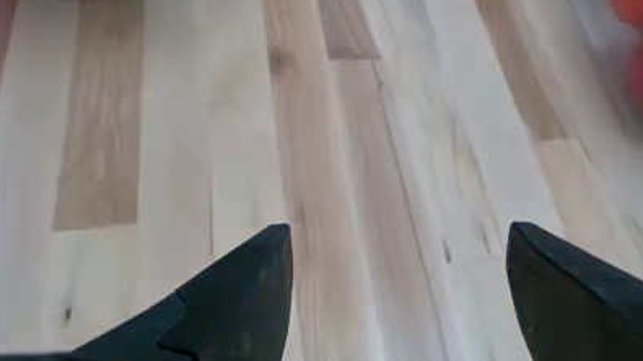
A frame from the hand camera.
The distance between the lens and the point at (25, 106) is 0.350 m.
The distance between the lens and the point at (539, 313) is 0.090 m.
The distance between the lens and the point at (500, 52) is 0.404 m.
The distance between the lens and the point at (347, 195) is 0.334 m.
The distance between the lens and the point at (166, 221) is 0.318 m.
